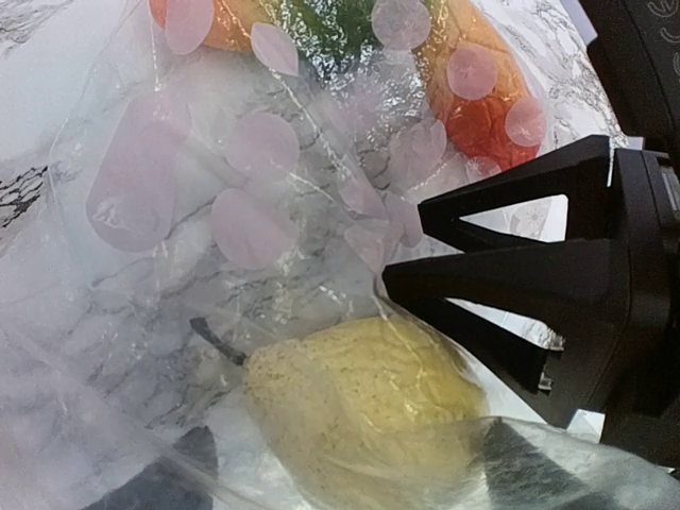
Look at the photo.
Depth to the point at x=413, y=142, please. Answer in centimeters. Answer in JSON. Answer: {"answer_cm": 17.8}
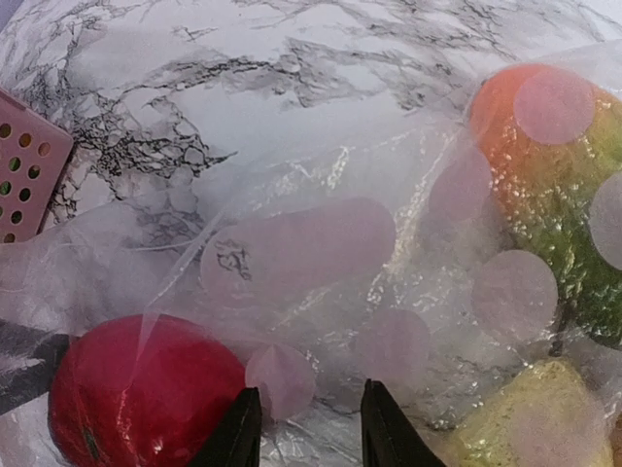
Depth to the point at x=321, y=193, please. Answer in centimeters. Answer in JSON. Answer: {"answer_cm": 13.8}
